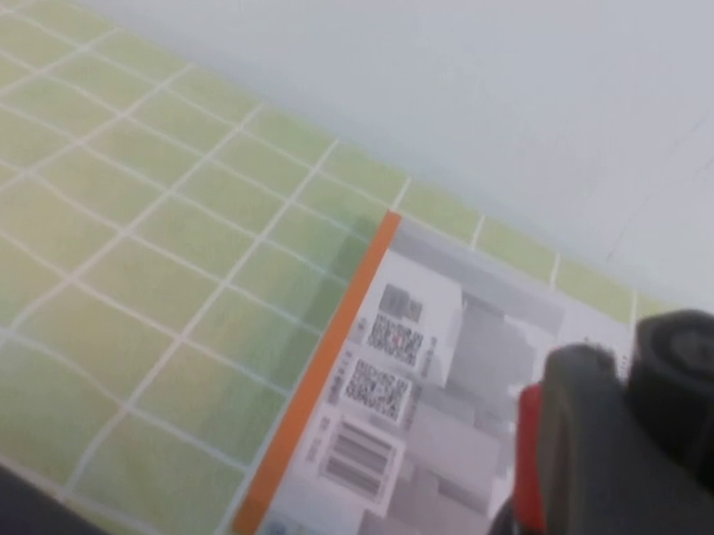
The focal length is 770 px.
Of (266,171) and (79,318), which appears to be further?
(266,171)

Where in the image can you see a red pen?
(529, 461)

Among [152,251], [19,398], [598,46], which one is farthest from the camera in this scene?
[598,46]

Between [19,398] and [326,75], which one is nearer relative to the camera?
[19,398]

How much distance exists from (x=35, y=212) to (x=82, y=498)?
14.0cm

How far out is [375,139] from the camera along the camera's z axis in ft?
1.51

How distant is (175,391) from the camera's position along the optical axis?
11.41 inches

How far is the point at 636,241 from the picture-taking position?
1.481 feet

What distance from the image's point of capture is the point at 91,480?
25.1 centimetres

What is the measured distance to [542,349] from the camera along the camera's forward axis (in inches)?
14.20

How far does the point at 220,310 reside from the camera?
0.33 m

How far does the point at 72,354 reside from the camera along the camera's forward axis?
286mm

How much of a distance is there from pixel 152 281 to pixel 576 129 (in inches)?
9.48

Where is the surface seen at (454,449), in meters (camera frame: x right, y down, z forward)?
(0.037, 0.069, 0.297)

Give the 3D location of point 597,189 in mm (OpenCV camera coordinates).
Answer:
(135, -44, 442)

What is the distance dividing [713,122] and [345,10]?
0.20 metres

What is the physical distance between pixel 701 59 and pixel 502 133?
10.4 centimetres

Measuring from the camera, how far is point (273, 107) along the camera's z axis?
464 mm
